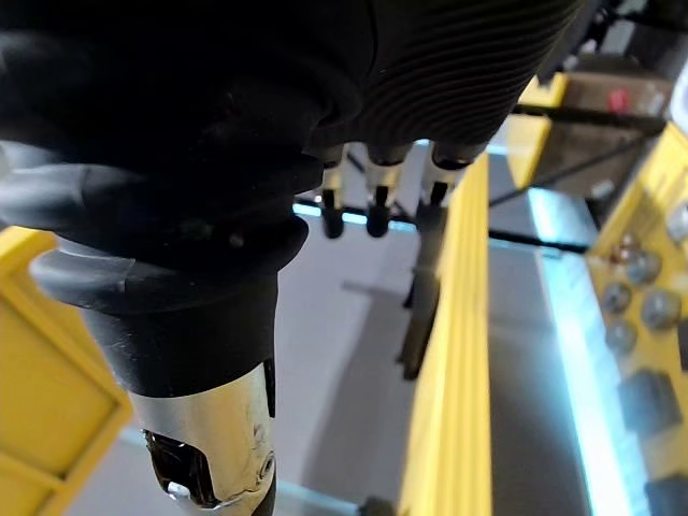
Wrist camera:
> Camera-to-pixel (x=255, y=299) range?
~77mm.
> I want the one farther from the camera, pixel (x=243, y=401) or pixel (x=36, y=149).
Pixel (x=243, y=401).
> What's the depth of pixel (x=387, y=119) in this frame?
~89mm.
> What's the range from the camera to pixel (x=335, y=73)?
~60mm.
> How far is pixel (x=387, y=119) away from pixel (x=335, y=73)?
~32mm.
